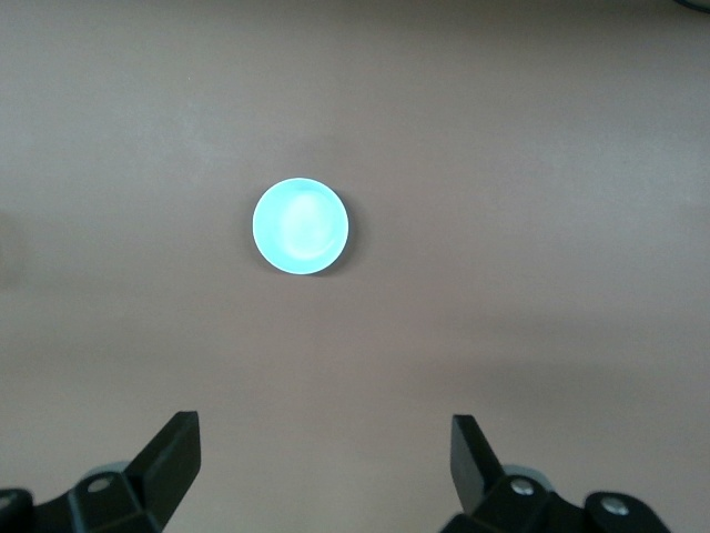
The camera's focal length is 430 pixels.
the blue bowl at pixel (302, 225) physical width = 123 millimetres
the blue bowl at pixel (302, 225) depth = 577 millimetres
